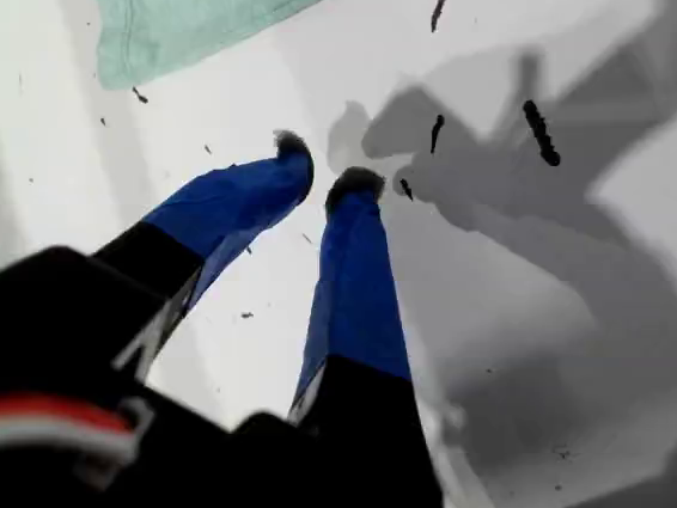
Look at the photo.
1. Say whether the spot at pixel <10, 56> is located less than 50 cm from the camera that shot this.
yes
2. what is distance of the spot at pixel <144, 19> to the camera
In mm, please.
about 234 mm
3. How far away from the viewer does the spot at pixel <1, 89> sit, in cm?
about 33.2 cm
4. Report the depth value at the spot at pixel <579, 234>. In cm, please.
about 14.8 cm
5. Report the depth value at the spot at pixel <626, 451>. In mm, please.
about 156 mm
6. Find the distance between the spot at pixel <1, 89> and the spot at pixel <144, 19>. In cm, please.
about 14.9 cm
